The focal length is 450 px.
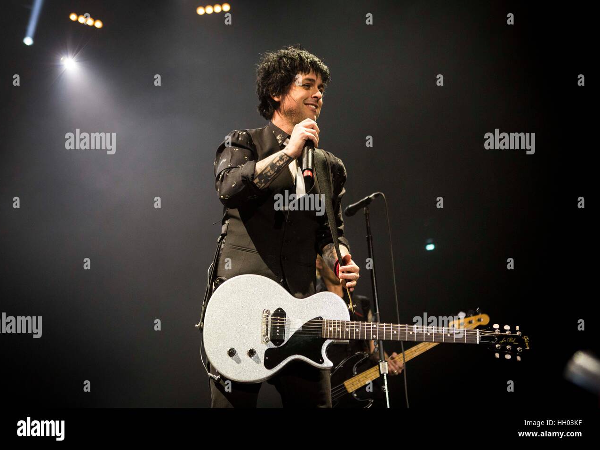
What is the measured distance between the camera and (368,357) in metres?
3.93

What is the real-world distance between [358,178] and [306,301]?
2345mm

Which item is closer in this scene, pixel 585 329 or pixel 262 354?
pixel 262 354

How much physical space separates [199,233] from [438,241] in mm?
2239

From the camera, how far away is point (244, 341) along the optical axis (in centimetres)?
203

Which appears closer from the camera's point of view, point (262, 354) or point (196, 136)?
point (262, 354)

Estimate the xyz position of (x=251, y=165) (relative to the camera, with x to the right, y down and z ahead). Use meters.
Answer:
(-0.22, -0.27, 2.02)

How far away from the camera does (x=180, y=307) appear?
419 cm

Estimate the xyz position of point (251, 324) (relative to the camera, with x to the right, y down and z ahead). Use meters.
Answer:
(-0.22, 0.45, 2.06)

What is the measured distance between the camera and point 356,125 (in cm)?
421

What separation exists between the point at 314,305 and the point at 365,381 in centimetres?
209

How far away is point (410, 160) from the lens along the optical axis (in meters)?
4.21

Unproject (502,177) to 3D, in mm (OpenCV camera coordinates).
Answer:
(1813, -424, 4046)

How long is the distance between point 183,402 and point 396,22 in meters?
3.93

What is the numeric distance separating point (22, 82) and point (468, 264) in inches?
173

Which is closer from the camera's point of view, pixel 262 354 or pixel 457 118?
pixel 262 354

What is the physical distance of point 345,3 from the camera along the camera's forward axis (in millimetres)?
4122

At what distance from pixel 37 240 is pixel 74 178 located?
0.66 m

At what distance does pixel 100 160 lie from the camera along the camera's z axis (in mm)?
4165

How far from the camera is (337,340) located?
84.1 inches

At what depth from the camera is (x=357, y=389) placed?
3.90 m
